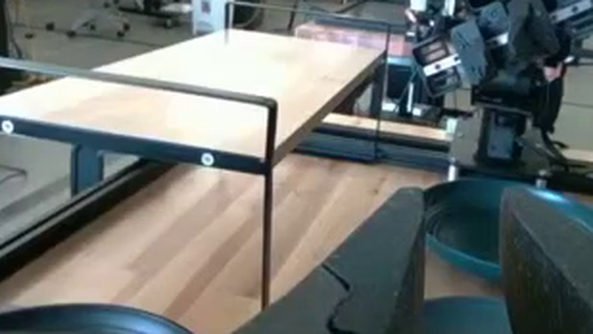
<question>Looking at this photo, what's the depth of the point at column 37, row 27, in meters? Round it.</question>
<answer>About 4.76 meters.</answer>
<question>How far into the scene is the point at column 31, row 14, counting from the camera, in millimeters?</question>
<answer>About 4880 millimeters.</answer>
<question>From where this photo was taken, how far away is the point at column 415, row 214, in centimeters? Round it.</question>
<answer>About 9 centimeters.</answer>
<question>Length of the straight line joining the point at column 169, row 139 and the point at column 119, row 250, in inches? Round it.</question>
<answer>About 8 inches.</answer>
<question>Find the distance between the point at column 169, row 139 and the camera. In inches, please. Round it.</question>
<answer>About 15 inches.</answer>
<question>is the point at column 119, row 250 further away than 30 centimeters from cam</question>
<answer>Yes.</answer>
